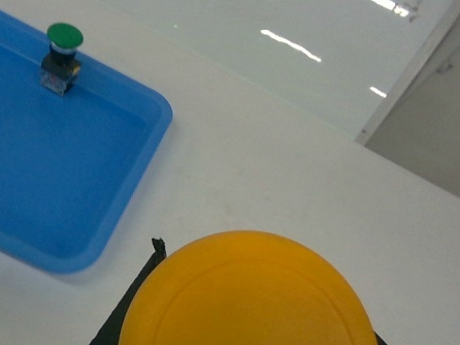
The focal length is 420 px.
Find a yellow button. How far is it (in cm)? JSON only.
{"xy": [251, 328], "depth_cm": 6.2}
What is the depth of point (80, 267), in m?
0.340
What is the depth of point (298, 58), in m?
0.635
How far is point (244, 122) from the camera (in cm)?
58.5
